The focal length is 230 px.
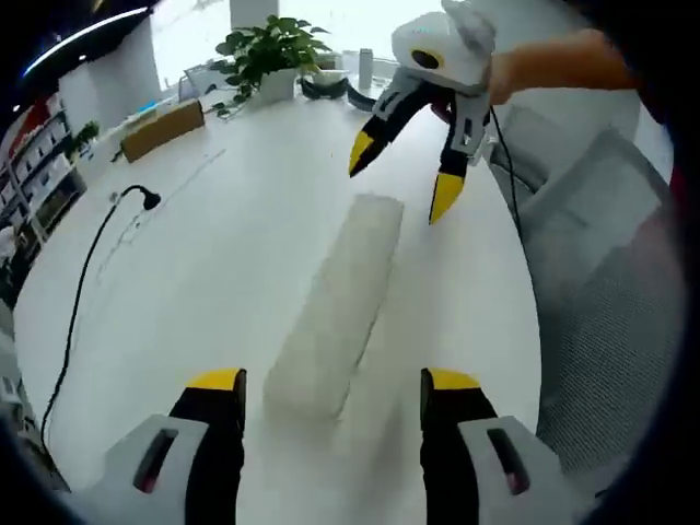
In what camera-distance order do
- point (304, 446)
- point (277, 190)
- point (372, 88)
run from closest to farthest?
point (304, 446)
point (277, 190)
point (372, 88)

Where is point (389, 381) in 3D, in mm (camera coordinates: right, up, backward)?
(38, -95, -167)

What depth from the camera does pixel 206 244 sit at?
0.245 metres

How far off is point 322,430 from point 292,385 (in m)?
0.043

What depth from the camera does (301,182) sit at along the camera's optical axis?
0.325 metres

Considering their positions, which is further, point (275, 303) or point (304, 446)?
point (275, 303)

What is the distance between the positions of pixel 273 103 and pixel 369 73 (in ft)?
1.682

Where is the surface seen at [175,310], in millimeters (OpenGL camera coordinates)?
(-175, -48, -191)

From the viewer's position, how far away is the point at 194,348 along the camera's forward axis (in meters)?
0.170

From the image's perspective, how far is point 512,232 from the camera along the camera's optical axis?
28.9cm

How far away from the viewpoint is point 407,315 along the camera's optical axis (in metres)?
0.204

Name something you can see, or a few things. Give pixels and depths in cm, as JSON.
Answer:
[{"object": "white table", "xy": [208, 273], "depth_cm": 22.0}]

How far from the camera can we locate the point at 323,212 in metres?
0.284

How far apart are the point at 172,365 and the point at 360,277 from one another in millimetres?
206

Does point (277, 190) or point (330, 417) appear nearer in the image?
point (330, 417)

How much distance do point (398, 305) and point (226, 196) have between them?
281 millimetres

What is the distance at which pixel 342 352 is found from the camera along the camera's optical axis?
7.07 inches

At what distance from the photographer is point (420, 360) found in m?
0.178
